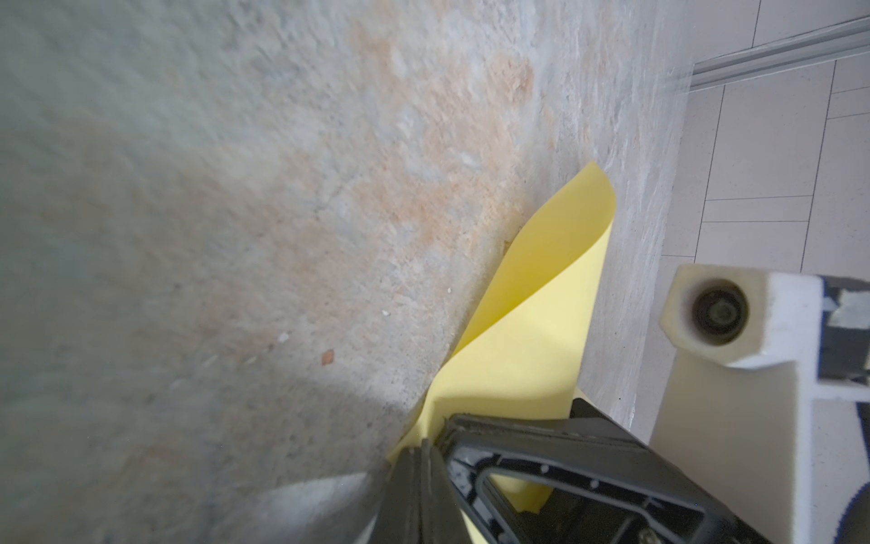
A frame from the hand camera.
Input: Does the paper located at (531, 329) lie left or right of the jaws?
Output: Right.
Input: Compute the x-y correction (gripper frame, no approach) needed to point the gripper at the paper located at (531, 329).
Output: It's 3.7 cm to the right and 2.8 cm up.
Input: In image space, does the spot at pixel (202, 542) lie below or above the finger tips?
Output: The spot at pixel (202, 542) appears below the finger tips in the photo.
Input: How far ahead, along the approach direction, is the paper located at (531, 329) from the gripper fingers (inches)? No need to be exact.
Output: Approximately 1 inch.
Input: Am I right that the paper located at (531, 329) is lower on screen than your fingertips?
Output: No.
